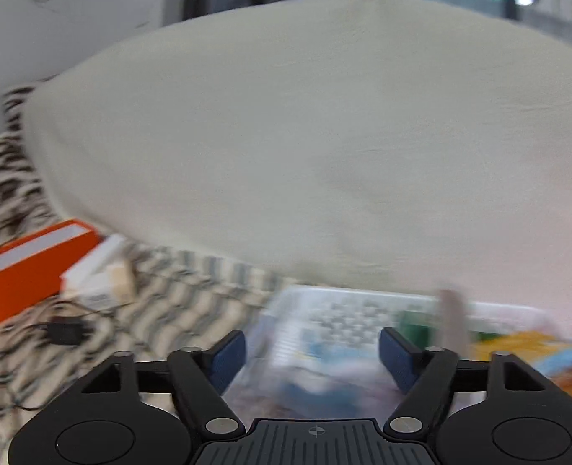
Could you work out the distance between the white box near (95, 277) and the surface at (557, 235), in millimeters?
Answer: 747 mm
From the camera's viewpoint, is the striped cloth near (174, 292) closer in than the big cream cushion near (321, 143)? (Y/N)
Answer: N
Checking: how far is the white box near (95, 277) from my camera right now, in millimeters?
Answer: 488 mm
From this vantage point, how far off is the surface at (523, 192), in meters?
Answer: 0.328 m
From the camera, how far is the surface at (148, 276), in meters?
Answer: 0.564 m
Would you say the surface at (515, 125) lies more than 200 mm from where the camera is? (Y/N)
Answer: Y
